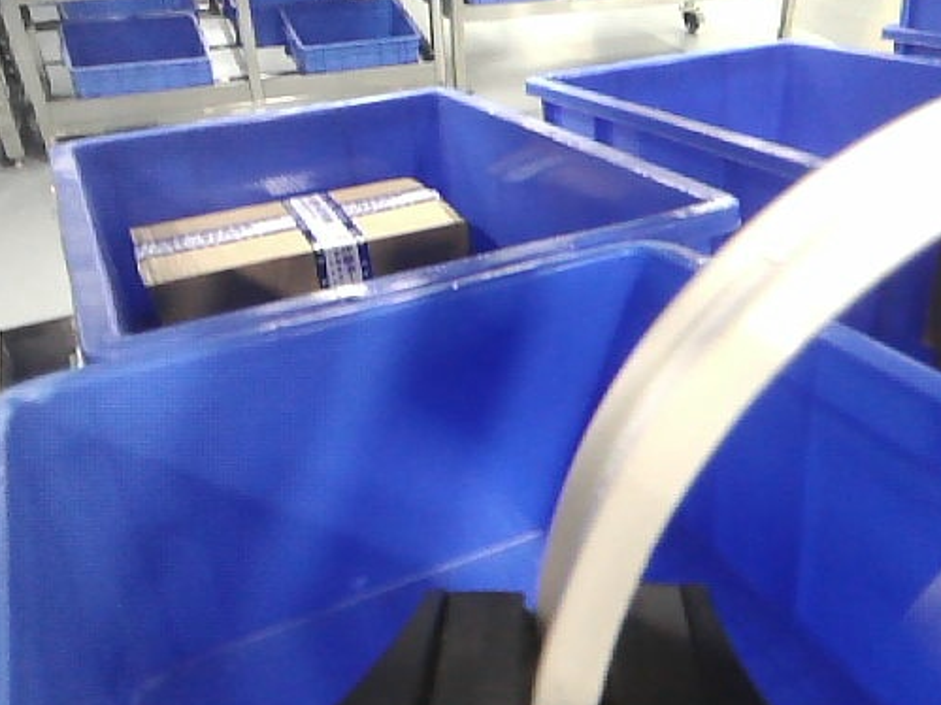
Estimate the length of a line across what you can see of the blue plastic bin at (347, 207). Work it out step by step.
Physical size ~ 35.0 cm
Opposite edges: (67, 254), (632, 160)
Apparent size = sqrt((632 - 67)**2 + (254 - 160)**2) = 573 px
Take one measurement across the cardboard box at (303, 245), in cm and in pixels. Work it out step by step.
Physical size ~ 24.5 cm
Opposite edges: (142, 277), (456, 215)
Apparent size = sqrt((456 - 142)**2 + (277 - 215)**2) = 320 px
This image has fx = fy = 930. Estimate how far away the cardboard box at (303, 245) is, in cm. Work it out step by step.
Depth = focal length * physical size / apparent size = 930 * 24.5 / 320 = 71.2 cm
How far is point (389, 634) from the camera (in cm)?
46.5
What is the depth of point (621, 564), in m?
0.098
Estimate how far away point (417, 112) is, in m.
0.872
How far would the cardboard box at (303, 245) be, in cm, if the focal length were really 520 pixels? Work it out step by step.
Depth = focal length * physical size / apparent size = 520 * 24.5 / 320 = 39.8 cm
